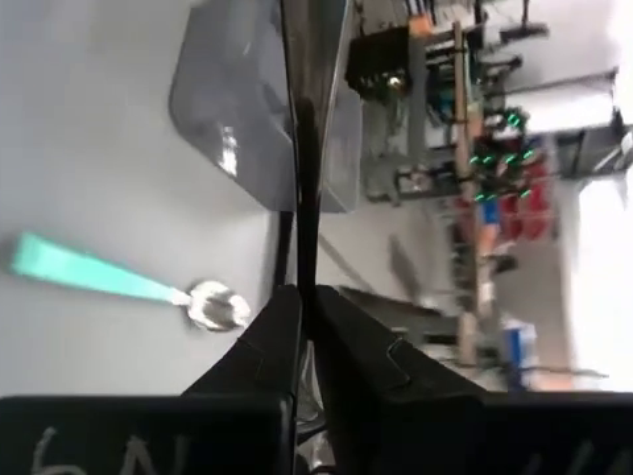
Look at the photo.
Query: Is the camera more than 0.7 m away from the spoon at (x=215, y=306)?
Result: no
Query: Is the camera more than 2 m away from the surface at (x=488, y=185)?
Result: yes
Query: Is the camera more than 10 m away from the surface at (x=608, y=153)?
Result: no
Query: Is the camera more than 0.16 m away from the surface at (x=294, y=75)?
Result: no
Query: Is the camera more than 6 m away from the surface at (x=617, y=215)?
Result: no
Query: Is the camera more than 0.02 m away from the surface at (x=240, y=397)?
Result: yes
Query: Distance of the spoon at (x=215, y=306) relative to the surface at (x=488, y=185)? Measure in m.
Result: 3.37 m
